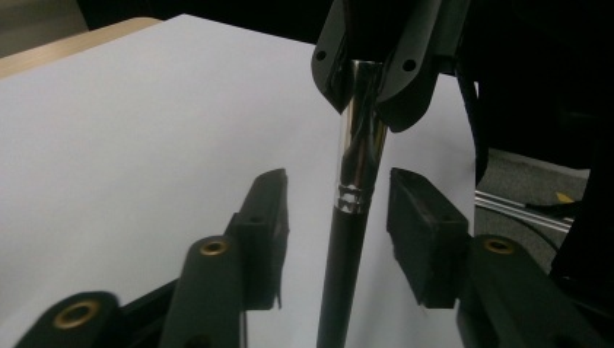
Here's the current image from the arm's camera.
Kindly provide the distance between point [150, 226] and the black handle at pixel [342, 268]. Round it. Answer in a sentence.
That's roughly 17 centimetres.
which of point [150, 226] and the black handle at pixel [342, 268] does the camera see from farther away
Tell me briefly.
Probably point [150, 226].
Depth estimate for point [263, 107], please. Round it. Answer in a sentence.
I'd say 35 centimetres.
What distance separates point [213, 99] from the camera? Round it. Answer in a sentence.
It's roughly 35 centimetres from the lens.
